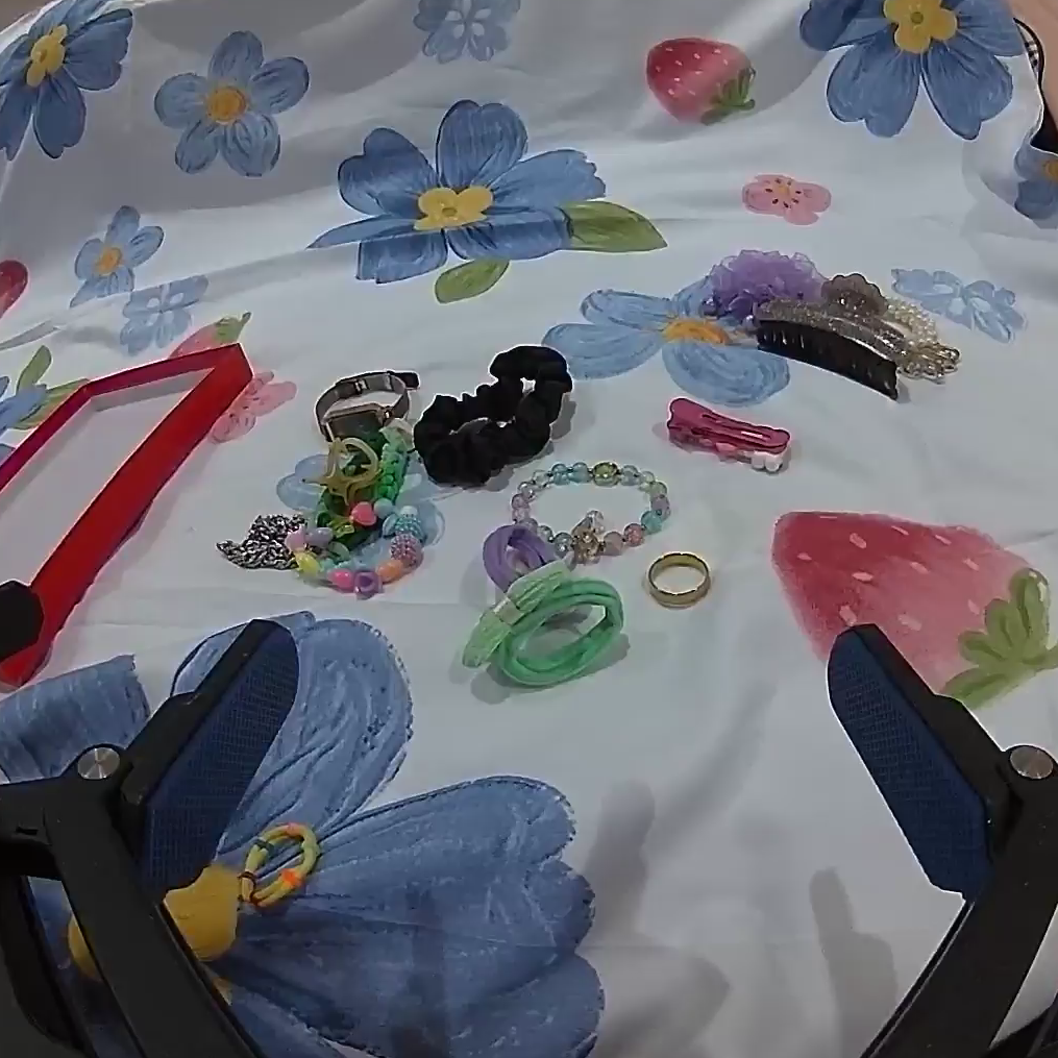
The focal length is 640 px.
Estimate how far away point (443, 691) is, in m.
0.206
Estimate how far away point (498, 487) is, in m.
0.300
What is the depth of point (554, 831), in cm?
15.2
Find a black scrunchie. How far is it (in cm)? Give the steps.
Pixel: (467, 438)
Opposite edges: (425, 468), (567, 371)
Size in the image = √((567 - 425)² + (468 - 371)²) = 172 px
True size ≈ 8.7 cm
Distance from the camera = focal length · true size / size in the image = 640 · 8.7 / 172 = 32.4 cm
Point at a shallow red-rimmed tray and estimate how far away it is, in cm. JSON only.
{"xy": [218, 372], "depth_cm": 40.0}
